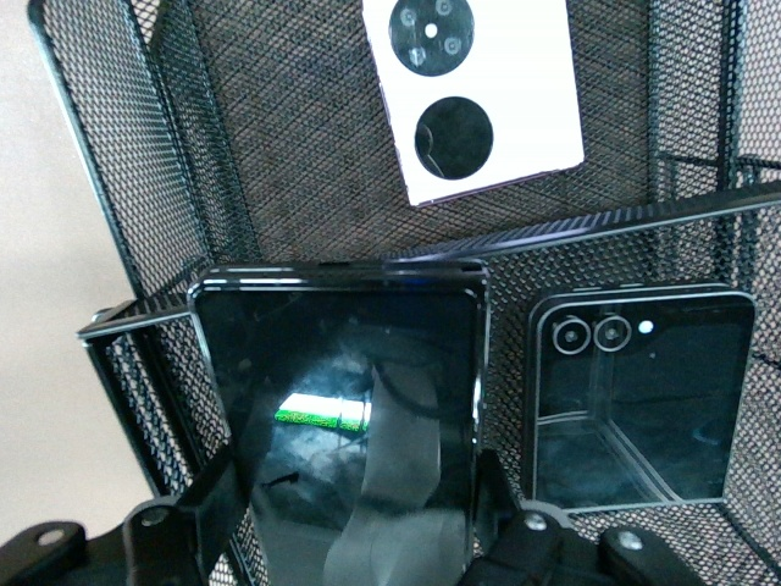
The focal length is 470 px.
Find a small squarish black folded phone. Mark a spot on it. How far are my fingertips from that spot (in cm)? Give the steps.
Where the fingertips would meet: pixel (362, 466), depth ≈ 16.4 cm
Small squarish black folded phone: pixel (635, 397), depth ≈ 16.2 cm
Ahead = object depth - fingertip depth = 16.2 - 16.4 = -0.2 cm
Right of the fingertips ≈ 9.4 cm
Down from the fingertips ≈ -2.4 cm
Straight-line distance = √(ahead² + right² + down²) = √((-0.2)² + 9.4² + (-2.4)²) = 9.7 cm
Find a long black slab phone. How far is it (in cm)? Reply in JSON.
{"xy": [342, 391], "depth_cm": 11.1}
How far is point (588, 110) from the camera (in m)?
0.262
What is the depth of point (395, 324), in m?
0.101
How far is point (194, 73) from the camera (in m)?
0.240
